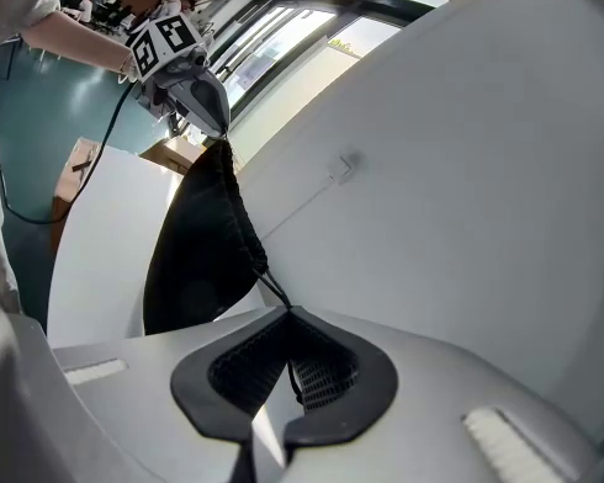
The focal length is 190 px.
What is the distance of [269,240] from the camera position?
82.5 cm

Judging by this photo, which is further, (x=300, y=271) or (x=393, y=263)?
(x=300, y=271)

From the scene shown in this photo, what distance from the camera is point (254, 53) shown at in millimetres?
1424

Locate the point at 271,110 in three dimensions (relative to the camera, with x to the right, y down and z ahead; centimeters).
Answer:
(-24.2, -108.7, 129.6)

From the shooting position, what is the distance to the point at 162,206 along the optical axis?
52.4 cm

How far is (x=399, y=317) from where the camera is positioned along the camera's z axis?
0.595 metres

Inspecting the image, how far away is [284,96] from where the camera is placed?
1.248m

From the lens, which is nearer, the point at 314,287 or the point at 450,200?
the point at 450,200

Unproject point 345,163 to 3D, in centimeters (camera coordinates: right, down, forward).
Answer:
(17.2, -29.5, 66.3)

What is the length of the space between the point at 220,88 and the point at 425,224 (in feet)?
2.212

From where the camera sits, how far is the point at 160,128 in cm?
195.6

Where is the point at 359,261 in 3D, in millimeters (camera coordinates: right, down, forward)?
(205, 75, 661)

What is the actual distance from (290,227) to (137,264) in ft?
1.851

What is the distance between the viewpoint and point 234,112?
1.430m

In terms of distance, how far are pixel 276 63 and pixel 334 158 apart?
56.47 inches

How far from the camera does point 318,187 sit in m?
0.735

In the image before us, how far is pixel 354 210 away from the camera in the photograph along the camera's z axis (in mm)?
673

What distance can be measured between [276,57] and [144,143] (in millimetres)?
1868

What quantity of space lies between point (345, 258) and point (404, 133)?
0.521 m

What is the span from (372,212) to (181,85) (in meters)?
0.643

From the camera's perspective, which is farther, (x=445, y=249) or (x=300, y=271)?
(x=300, y=271)
